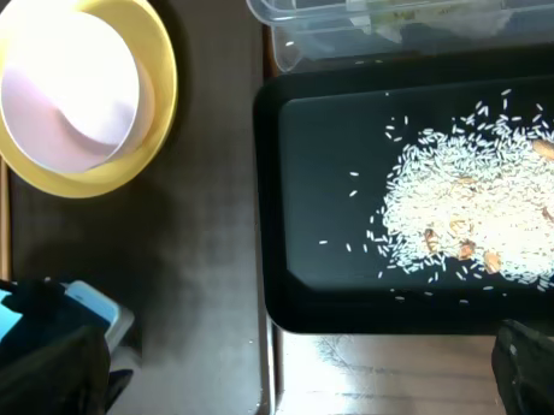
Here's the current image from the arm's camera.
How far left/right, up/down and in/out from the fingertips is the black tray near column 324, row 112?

Estimate: 23 mm to the right, 17 mm up and 240 mm forward.

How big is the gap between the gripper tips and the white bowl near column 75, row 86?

341 mm in a straight line.

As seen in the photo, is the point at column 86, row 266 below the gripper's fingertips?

No.

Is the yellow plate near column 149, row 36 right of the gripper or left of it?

Left!

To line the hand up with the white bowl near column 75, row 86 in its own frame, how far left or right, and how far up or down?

The sideways and vertical offset from the gripper's axis to the white bowl near column 75, row 86 is 191 mm to the left and 33 mm up.

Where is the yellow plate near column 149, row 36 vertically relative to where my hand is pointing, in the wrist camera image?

Just 72 mm up.

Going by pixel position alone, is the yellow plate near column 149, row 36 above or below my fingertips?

In the picture, the yellow plate near column 149, row 36 is above the fingertips.

